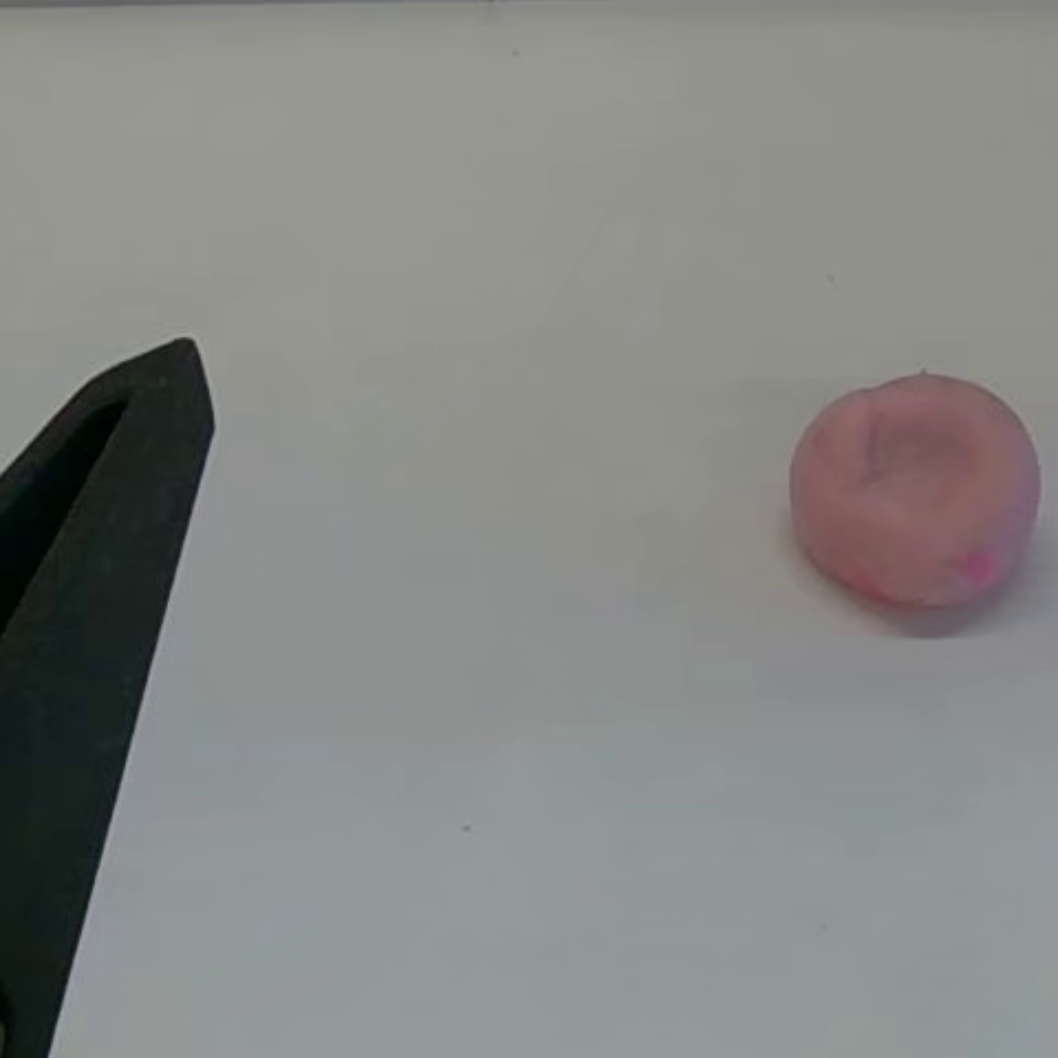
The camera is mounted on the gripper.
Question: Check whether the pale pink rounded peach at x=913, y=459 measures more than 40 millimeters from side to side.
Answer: yes

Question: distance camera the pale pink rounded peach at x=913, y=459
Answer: 33.9 centimeters

